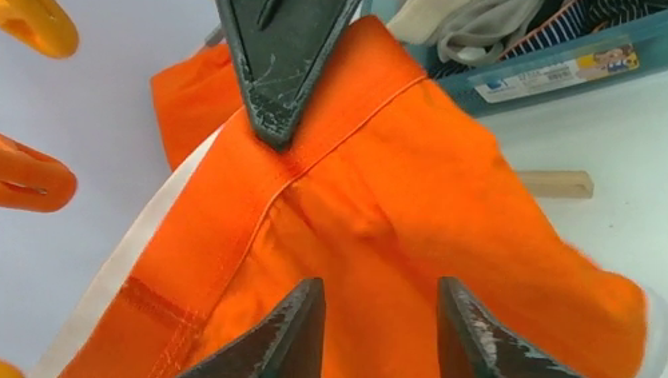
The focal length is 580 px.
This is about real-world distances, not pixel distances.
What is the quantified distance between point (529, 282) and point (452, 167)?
1.88 inches

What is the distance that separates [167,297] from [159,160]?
575 millimetres

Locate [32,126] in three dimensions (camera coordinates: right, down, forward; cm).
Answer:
(-31.4, -6.5, 63.7)

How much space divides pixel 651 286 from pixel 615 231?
0.161 feet

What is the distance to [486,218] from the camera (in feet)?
0.625

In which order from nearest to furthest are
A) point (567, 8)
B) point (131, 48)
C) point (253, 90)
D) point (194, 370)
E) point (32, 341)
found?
point (194, 370) → point (253, 90) → point (567, 8) → point (32, 341) → point (131, 48)

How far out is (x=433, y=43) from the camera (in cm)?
50.7

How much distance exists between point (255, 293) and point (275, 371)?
0.112 meters

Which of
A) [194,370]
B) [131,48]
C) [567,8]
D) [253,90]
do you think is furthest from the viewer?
[131,48]

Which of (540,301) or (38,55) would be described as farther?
(38,55)

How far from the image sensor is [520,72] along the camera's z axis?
0.437 meters

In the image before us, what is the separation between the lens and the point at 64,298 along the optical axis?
636mm

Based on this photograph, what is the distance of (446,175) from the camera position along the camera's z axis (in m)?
0.193

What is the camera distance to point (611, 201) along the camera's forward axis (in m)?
0.416

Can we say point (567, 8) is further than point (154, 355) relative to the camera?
Yes

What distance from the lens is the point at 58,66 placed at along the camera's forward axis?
26.19 inches

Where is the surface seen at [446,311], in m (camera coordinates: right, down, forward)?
(0.024, 0.026, 0.119)

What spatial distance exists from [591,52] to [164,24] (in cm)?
55.9

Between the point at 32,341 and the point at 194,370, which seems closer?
the point at 194,370

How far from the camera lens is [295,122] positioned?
19.2cm

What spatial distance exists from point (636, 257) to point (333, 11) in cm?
30.8

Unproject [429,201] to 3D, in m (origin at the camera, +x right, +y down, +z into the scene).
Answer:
(0.033, 0.004, 0.193)

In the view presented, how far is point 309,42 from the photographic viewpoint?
0.190 metres
